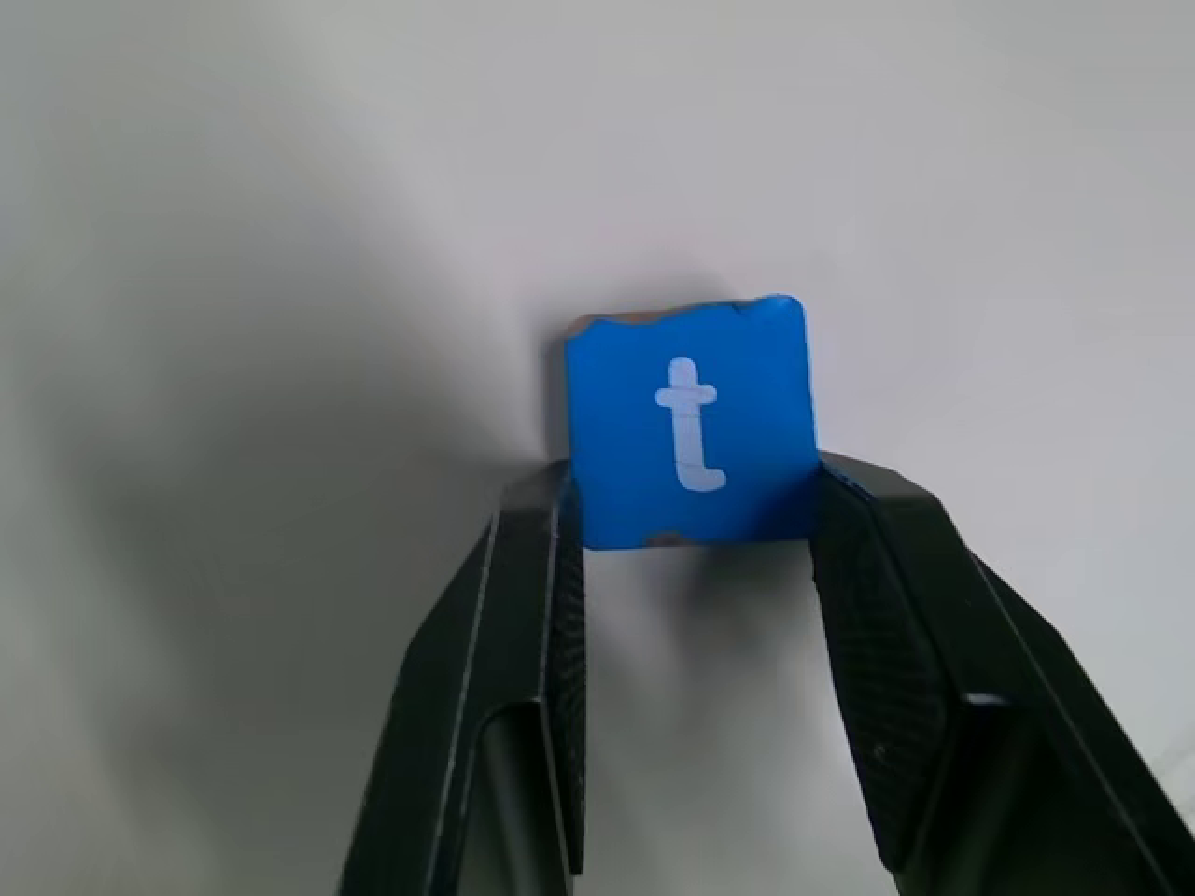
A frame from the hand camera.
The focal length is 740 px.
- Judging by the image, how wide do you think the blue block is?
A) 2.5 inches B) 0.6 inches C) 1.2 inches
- C
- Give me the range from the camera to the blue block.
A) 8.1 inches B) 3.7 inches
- B
